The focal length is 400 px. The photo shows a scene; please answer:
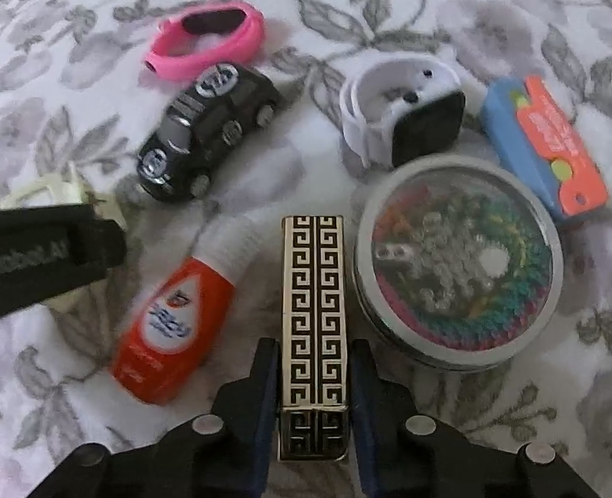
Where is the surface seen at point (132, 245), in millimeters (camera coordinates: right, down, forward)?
(-74, -2, 159)

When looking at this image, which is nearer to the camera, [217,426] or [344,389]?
[217,426]

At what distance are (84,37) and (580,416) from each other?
0.360 m

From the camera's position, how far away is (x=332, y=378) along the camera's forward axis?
10.9cm

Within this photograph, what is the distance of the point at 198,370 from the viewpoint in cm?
13.8

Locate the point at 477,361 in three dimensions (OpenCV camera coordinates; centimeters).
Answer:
(5.0, 3.3, 10.4)

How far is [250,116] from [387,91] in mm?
67

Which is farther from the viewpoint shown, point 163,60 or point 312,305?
point 163,60

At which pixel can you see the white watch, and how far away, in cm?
(400,110), 13.4 cm

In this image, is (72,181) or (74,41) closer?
(72,181)

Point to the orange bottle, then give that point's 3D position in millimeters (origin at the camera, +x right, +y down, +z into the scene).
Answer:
(172,314), at (-45, 22, 126)

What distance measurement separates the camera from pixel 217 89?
0.151 meters

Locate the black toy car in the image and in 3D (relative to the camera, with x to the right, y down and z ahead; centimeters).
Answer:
(208, 131), at (-3.9, -4.8, 15.2)

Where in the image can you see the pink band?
(205, 40)

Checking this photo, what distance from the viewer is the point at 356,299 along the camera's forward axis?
0.139 meters

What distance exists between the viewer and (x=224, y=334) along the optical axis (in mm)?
142

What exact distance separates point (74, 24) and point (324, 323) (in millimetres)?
295

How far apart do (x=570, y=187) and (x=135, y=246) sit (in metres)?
0.181

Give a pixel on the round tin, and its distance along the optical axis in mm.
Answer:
[455, 265], 115 mm

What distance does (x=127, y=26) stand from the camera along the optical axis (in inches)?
8.66

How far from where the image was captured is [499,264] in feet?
0.368

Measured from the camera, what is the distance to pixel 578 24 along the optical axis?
0.627 feet
